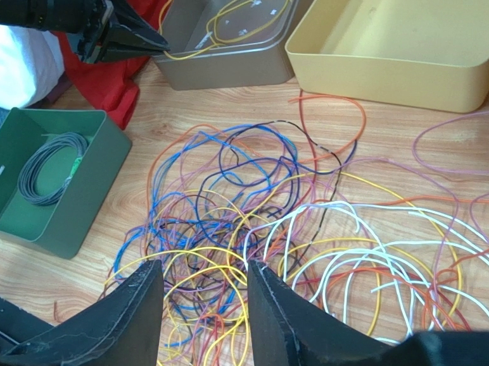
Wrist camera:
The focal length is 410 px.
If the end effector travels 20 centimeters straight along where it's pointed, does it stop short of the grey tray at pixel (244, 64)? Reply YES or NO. YES
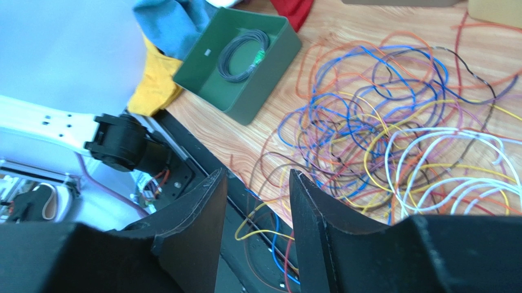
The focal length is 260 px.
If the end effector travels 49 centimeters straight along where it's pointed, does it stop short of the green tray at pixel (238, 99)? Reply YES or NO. NO
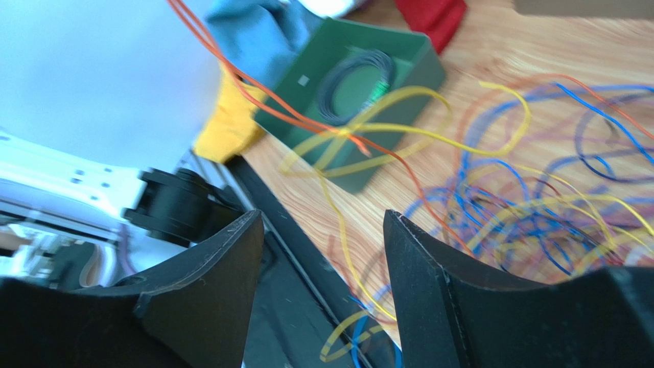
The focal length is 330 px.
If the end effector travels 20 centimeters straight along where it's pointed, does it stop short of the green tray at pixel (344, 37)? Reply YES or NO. YES
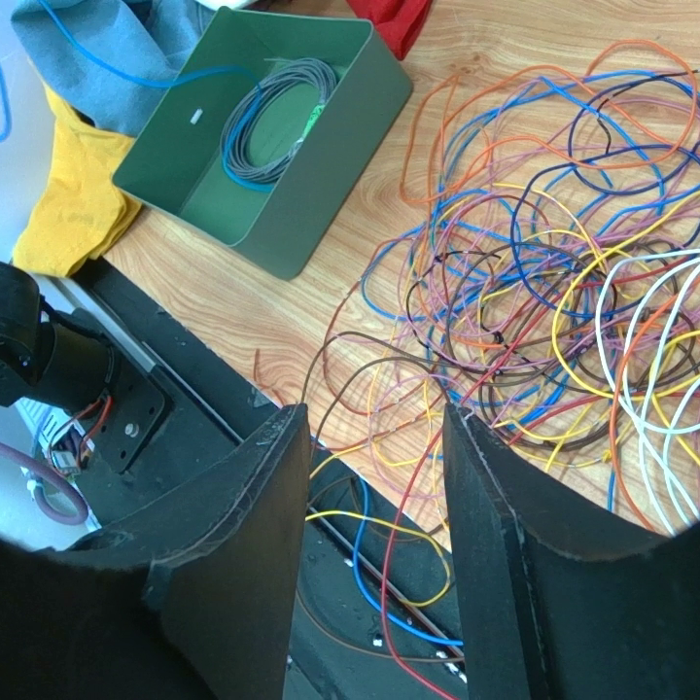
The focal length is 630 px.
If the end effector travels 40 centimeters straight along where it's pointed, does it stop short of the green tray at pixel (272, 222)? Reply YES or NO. NO
